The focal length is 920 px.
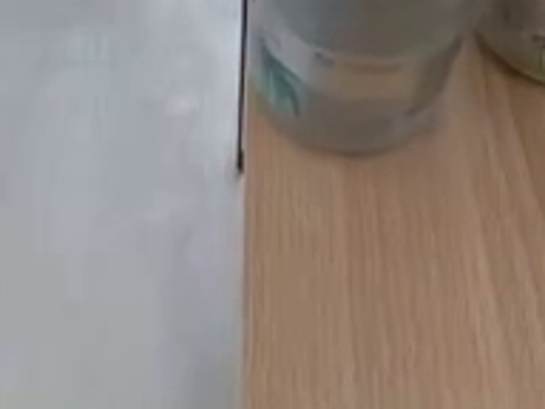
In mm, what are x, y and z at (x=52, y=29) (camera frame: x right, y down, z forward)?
(-115, -91, 473)

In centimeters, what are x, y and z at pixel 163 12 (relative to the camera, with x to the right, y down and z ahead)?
(-5.8, -10.1, 48.2)

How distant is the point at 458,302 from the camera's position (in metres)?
0.250

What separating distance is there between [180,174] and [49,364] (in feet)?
0.357

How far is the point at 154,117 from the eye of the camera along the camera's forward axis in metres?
0.450

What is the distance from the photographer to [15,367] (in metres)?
0.385

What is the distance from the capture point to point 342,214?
26.0 cm

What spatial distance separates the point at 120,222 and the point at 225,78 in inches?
3.76

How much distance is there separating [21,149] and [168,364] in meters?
0.131

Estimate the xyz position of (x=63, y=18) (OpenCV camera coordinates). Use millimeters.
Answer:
(-110, -98, 476)

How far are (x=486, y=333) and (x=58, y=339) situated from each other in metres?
0.210

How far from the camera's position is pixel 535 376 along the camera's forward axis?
0.241 metres

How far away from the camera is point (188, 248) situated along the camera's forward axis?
1.367 ft

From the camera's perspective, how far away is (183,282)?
409mm

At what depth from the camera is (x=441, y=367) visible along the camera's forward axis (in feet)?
0.790

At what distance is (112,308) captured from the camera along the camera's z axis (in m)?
0.400

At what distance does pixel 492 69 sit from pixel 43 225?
0.729 ft
